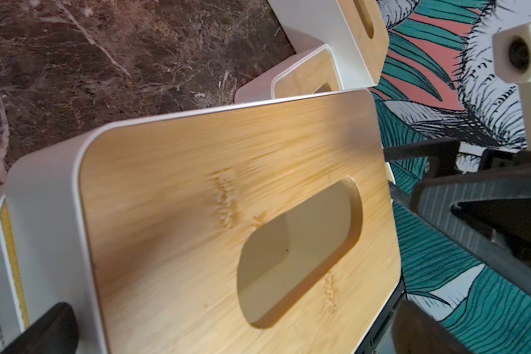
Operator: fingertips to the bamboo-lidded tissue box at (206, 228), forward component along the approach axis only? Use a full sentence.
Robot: Depth-wise, along the approach, the bamboo-lidded tissue box at (206, 228) lies in front of the fingers by 2.2 centimeters.
